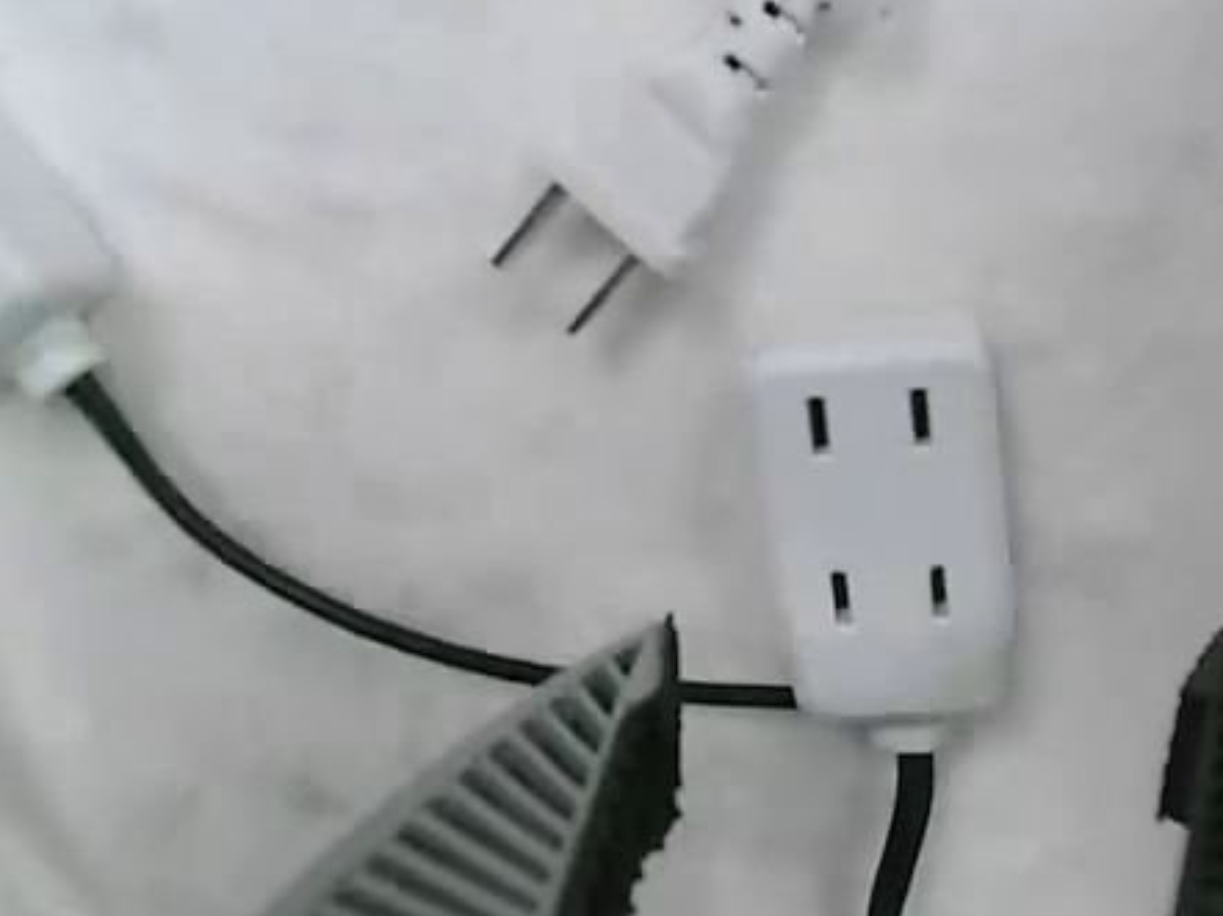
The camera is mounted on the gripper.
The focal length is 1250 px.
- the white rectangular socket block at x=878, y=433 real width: 0.03 metres.
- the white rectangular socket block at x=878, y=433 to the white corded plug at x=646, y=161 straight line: 0.05 metres.
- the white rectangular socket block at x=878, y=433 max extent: 0.05 metres.
